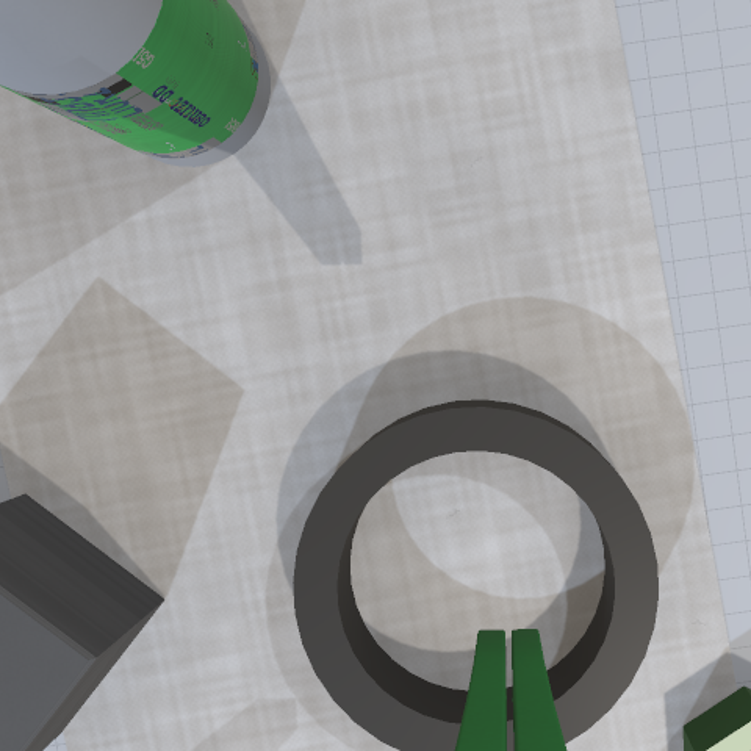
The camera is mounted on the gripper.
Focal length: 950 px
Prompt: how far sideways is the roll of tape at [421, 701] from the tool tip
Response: 24 mm left

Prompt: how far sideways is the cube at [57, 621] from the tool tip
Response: 111 mm left

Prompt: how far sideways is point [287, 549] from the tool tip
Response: 65 mm left

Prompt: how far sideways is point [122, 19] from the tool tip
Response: 71 mm left

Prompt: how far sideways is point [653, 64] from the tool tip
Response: 43 mm right

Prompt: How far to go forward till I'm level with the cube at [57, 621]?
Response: About 70 mm

